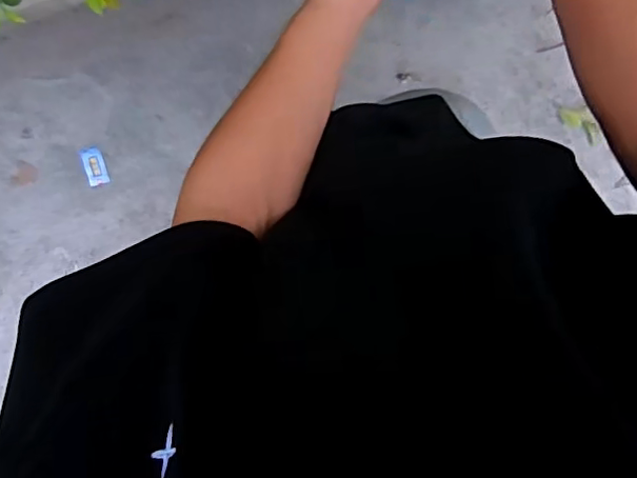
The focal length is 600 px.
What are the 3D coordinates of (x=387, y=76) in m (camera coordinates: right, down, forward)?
(0.150, -0.388, 1.466)

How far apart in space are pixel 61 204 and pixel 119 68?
0.403 m

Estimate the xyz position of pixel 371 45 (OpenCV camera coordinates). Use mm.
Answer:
(115, -473, 1495)

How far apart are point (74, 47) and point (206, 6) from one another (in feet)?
1.140

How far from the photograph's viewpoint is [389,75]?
146.5cm

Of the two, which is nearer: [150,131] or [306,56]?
[306,56]

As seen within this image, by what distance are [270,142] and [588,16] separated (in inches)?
8.73

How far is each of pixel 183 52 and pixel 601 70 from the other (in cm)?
121.1

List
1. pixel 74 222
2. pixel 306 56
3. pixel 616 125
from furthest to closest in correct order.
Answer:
1. pixel 74 222
2. pixel 306 56
3. pixel 616 125

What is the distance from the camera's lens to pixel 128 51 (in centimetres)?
142.2

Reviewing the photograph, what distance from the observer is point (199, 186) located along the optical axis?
0.431 meters

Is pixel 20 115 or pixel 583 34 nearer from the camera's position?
pixel 583 34

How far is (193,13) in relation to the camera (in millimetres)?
1432

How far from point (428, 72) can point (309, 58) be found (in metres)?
1.120

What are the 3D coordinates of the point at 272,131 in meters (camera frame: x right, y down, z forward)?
(-0.038, -0.082, 0.451)

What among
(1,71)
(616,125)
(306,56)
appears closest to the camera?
(616,125)

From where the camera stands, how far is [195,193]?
0.430 meters

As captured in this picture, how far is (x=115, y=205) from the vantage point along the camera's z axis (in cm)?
152.9

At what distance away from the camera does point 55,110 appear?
1445 millimetres

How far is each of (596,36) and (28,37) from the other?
1.322m

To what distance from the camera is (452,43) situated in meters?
1.483

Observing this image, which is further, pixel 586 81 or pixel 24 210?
pixel 24 210

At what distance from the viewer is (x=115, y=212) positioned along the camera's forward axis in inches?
60.59
